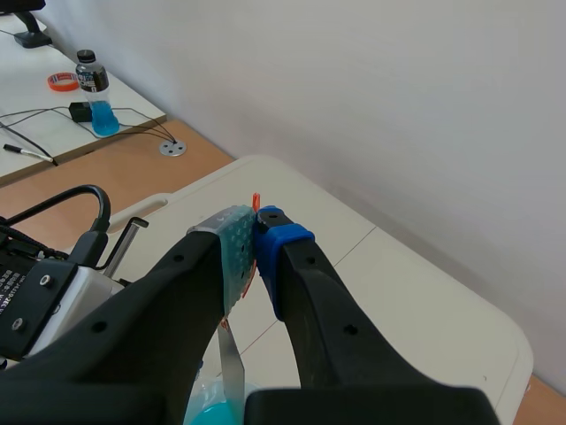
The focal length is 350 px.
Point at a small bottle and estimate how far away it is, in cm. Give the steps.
Location: (91, 73)
Edges: (84, 50), (110, 134)
Apparent size = sqrt((110 - 84)^2 + (134 - 50)^2) = 88 px
Real size ≈ 22.5 cm
Depth = focal length * real size / apparent size = 350 * 22.5 / 88 = 89.5 cm
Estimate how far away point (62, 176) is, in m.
0.857
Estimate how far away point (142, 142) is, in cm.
98.2
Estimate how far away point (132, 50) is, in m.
1.062
